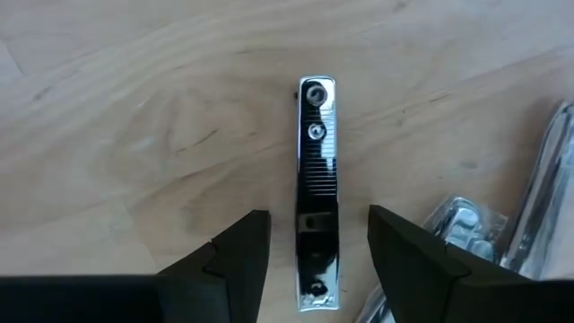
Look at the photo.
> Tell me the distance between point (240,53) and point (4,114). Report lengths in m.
Approximately 0.078 m.
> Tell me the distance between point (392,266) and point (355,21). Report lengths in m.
Approximately 0.076 m.
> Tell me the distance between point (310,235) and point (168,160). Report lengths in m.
Approximately 0.056 m.
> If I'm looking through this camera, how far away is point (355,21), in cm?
The depth is 9.1 cm.
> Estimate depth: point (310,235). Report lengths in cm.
Roughly 10.4 cm from the viewpoint.
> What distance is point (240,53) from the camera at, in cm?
9.2 cm or so.
